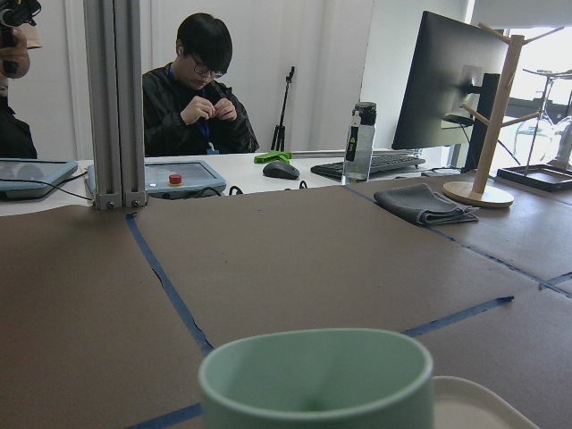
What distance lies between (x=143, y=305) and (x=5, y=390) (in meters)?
0.123

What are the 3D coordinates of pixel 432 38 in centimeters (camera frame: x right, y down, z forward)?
(33.1, -40.5, 94.5)

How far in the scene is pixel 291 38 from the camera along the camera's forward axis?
2576 millimetres

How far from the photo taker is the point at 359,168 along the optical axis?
105.2 centimetres

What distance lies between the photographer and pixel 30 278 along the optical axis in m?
0.402

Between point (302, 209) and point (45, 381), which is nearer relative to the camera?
point (45, 381)

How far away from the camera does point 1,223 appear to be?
0.513 meters

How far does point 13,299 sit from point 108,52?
30.5cm

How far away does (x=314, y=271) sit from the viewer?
1.526 feet

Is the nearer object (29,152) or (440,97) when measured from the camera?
(440,97)

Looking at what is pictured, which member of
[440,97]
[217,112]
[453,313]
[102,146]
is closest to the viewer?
[453,313]

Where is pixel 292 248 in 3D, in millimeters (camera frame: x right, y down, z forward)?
(8, 39, 519)

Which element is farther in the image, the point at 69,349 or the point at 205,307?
the point at 205,307

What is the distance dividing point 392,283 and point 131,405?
28.8 centimetres

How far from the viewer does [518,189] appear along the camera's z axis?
0.906 metres

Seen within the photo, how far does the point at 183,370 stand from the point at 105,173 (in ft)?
1.107

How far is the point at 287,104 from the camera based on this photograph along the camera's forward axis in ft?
8.897

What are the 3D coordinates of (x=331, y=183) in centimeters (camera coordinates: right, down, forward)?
(12.7, -9.5, 118.4)

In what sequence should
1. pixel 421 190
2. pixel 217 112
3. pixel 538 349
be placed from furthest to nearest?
pixel 217 112 > pixel 421 190 > pixel 538 349

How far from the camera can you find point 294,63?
102.48 inches

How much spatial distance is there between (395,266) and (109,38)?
17.20 inches

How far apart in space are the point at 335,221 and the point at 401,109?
0.495 metres

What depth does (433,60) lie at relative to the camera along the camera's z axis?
976 mm
